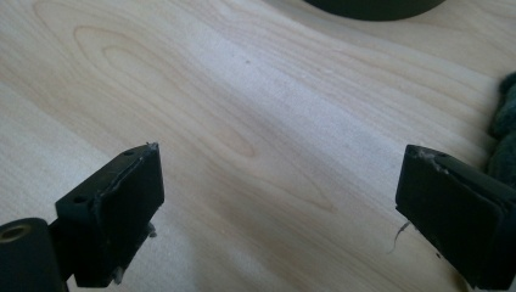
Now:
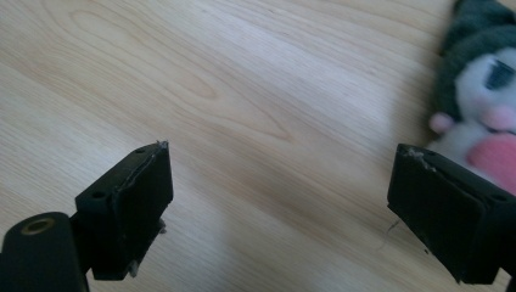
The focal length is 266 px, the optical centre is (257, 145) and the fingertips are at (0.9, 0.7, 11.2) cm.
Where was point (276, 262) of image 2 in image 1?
out of view
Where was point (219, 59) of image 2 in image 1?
[261, 114]
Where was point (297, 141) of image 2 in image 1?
[340, 213]
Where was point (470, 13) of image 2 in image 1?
out of view
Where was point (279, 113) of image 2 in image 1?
[322, 180]
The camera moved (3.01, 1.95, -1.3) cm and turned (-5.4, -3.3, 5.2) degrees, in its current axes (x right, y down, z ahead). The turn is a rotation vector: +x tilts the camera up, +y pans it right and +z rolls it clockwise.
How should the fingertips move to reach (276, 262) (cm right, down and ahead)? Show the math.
In image 1: out of view, so can't triangulate
Depth ≈ 14.0 cm
Right of the camera = (x - centre x) · depth / focal length = (276 - 257) · 14.0 / 266 = 1.0 cm
Down from the camera = (y - centre y) · depth / focal length = (262 - 145) · 14.0 / 266 = 6.2 cm
Offset = (right, down, depth) - fingertips = (1.0, 6.2, 14.0) - (0.9, 0.7, 11.2) = (0.1, 5.5, 2.8) cm
Would the fingertips close on that exact spot? no
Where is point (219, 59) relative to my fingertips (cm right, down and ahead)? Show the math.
In image 1: (261, 114)
Lens distortion: small
With the camera's turn undone = (261, 114) rotated by (5.4, 3.3, -5.2) degrees = (272, 87)
Disparity in x = 272 - 219 = 53 px
Pixels from centre = 272 - 257 = 15 px
Depth = (focal length · move right - pixels from centre · move ahead) / disparity = (266 · 3.01 - 15 · (-1.3)) / 53 = (800.66 - (-19.5)) / 53 = 820.16 / 53 = 15.5 cm
Right of the camera = (x - centre x) · depth / focal length = (219 - 257) · 15.5 / 266 = -2.2 cm
Down from the camera = (y - centre y) · depth / focal length = (59 - 145) · 15.5 / 266 = -5.0 cm
Offset = (right, down, depth) - fingertips = (-2.2, -5.0, 15.5) - (0.9, 0.7, 11.2) = (-3.1, -5.7, 4.3) cm
Would the fingertips close on that exact spot? no
